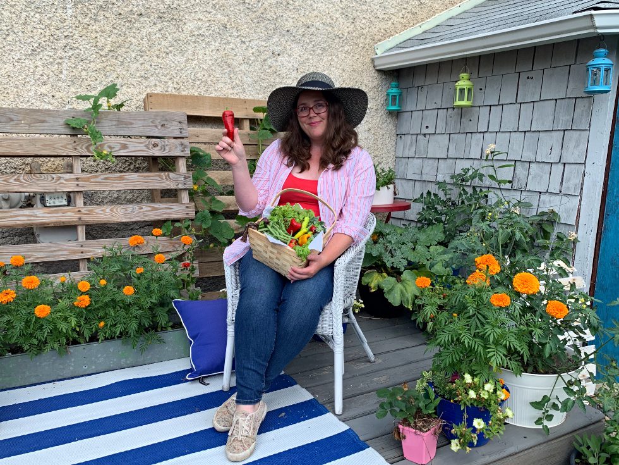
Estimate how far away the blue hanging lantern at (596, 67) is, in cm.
244.1
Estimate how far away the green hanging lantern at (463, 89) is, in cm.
319.7
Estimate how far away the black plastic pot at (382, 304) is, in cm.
309.6
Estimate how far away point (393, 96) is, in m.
3.71
